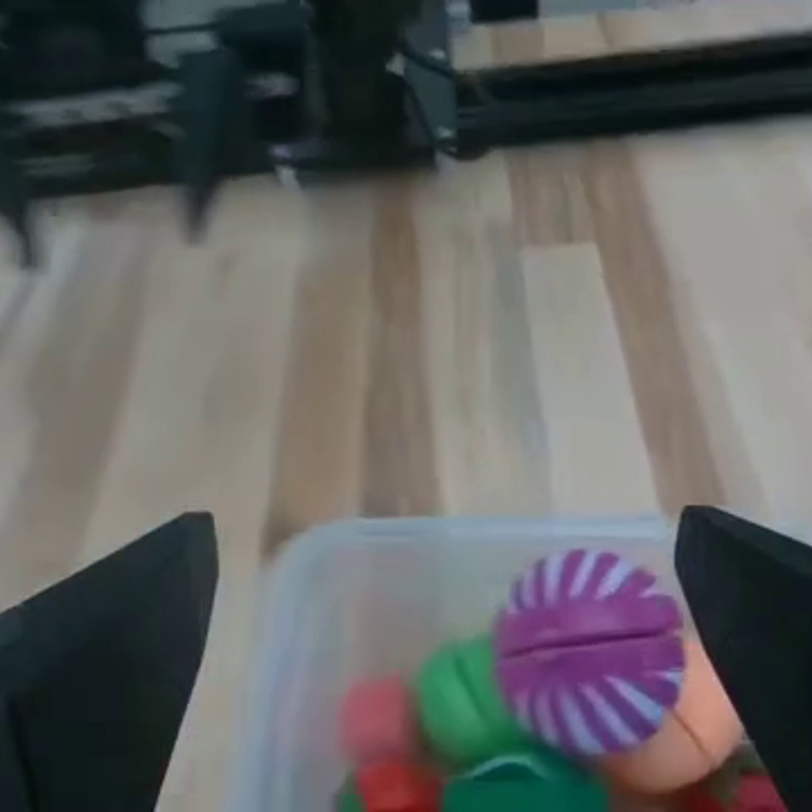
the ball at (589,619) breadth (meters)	0.048
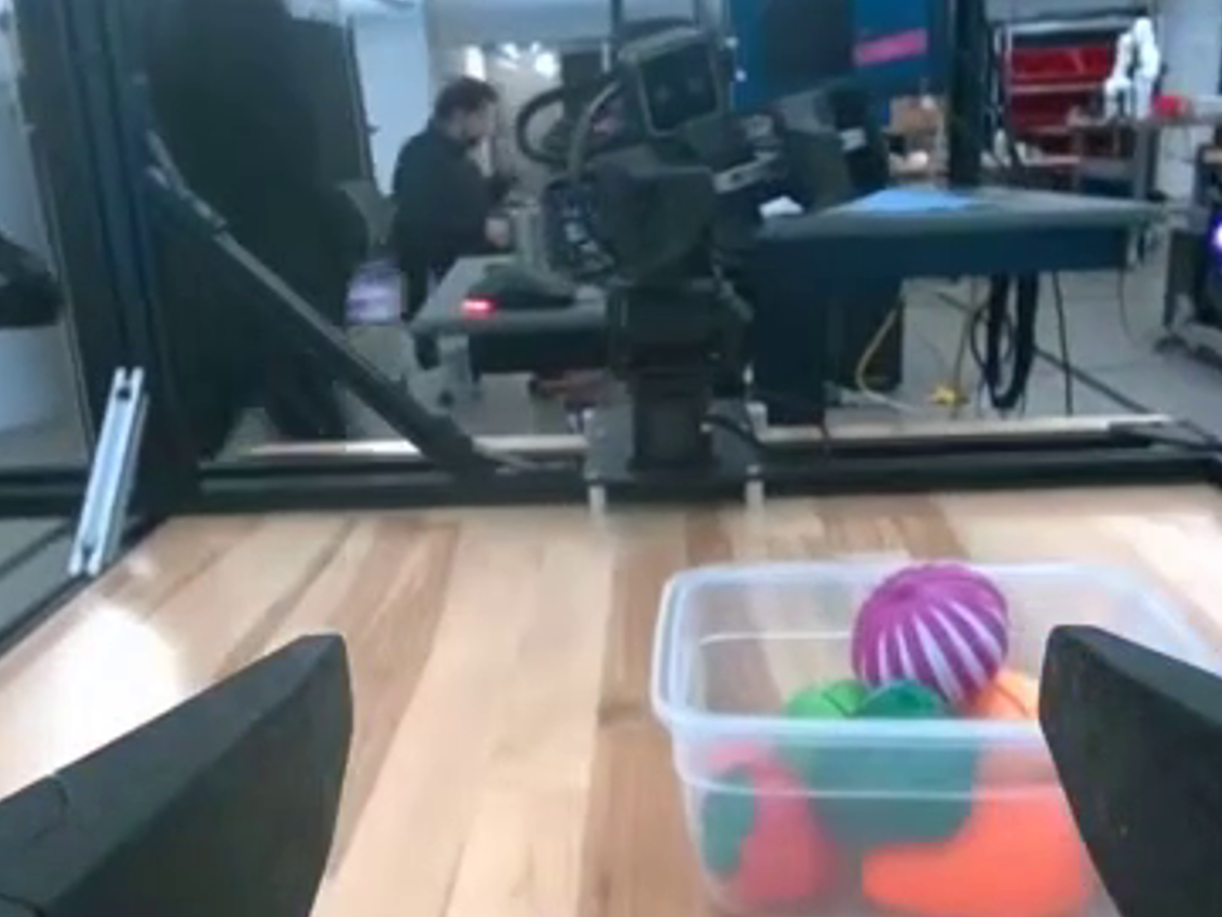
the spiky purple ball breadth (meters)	0.050
